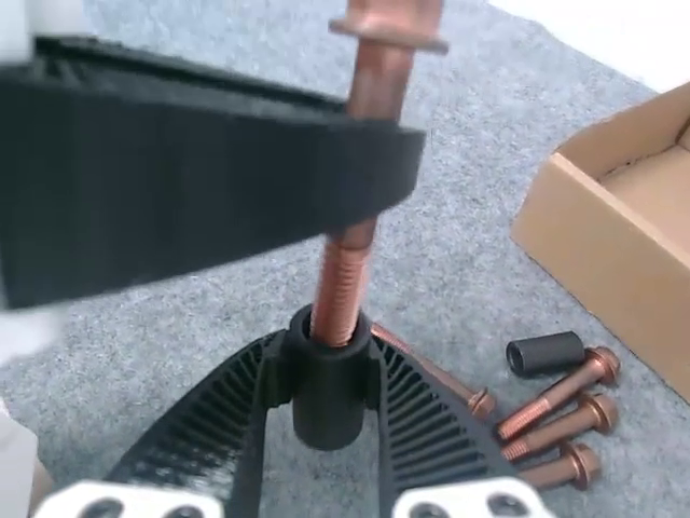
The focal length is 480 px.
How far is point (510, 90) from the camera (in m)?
0.404
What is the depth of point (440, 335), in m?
0.263
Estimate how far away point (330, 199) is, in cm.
6.9
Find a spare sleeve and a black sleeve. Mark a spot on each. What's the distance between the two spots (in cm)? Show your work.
Spare sleeve: at (544, 354), depth ≈ 24.3 cm
Black sleeve: at (327, 393), depth ≈ 12.0 cm
Gap across the image ≈ 10.2 cm
Depth gap = 24.3 - 12.0 = 12.3 cm
Straight-line distance = sqrt(gap across the image^2 + depth gap^2) = sqrt(10.2^2 + 12.3^2) = 16.0 cm
